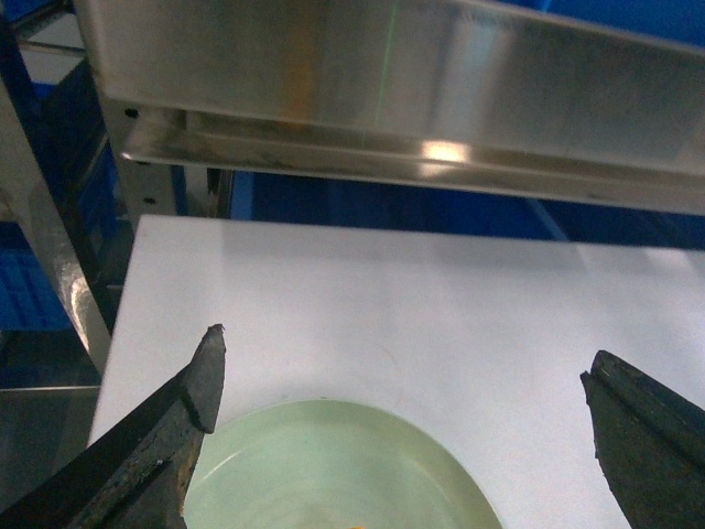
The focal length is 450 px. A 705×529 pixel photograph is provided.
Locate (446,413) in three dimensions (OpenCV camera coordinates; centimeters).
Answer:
(5.1, 8.5, 26.9)

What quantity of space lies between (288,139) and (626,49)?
0.18 meters

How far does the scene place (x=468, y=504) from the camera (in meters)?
0.22

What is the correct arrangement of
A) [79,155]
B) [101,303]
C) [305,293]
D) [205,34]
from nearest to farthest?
[205,34] < [305,293] < [79,155] < [101,303]

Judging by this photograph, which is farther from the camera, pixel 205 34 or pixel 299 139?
pixel 299 139

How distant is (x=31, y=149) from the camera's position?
35.0cm

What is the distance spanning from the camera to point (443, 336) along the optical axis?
0.30 m

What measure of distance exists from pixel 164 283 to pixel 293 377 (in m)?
0.10

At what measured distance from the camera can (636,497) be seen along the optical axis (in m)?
0.09

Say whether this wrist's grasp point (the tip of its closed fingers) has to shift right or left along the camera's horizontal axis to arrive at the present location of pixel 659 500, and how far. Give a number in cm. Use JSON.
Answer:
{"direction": "right", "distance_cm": 4.5}

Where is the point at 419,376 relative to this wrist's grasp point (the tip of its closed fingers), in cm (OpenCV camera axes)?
(2.7, 4.2, 18.0)

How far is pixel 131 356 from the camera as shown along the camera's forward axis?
0.24m

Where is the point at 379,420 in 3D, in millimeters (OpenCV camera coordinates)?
(9, 79, 238)

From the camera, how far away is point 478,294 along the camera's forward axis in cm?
33.4

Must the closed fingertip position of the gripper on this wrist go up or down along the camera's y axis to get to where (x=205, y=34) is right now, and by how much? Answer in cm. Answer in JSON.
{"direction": "up", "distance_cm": 12.5}

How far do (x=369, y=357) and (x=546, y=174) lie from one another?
0.16 meters

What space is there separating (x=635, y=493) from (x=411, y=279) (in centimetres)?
24.6

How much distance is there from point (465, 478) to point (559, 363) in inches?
5.13

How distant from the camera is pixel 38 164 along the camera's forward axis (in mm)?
365

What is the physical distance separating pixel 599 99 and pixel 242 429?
254 mm

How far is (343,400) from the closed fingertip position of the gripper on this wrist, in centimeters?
14.1

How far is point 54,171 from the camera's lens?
0.39 meters

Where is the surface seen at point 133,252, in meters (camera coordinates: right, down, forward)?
(-0.147, -0.013, 0.286)

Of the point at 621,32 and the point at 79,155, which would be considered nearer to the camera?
the point at 621,32

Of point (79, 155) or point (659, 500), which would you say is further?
point (79, 155)

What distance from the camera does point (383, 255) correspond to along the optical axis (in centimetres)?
33.5

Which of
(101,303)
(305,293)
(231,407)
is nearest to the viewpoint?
(231,407)
